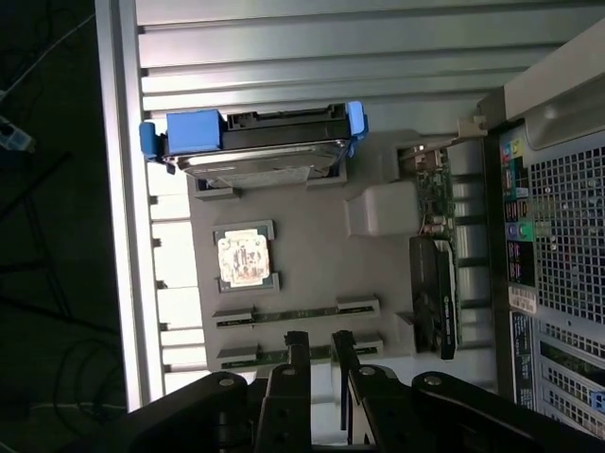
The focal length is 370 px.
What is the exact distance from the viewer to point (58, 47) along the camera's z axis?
113.5 centimetres

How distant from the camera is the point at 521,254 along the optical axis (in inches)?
12.24

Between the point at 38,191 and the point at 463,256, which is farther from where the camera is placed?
the point at 38,191

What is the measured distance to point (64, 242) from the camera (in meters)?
1.138

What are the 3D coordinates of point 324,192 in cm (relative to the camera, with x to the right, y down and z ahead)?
(2.1, -3.5, 33.5)

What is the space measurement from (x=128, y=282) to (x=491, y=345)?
346 millimetres

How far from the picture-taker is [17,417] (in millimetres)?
1180

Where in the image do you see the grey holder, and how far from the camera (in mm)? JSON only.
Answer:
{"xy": [312, 255], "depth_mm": 336}

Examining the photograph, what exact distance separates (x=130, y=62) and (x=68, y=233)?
98.7cm

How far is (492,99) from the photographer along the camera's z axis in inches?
12.14

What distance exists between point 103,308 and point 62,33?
859 mm

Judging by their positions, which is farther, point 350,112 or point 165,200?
point 165,200

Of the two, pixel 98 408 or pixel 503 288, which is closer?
pixel 503 288

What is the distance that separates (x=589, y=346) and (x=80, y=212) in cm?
125.0

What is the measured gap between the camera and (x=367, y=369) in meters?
0.114

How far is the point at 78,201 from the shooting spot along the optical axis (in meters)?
1.133

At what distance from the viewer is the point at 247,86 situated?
346 mm

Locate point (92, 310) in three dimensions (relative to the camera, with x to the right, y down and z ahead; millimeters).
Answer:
(-650, 245, 1146)
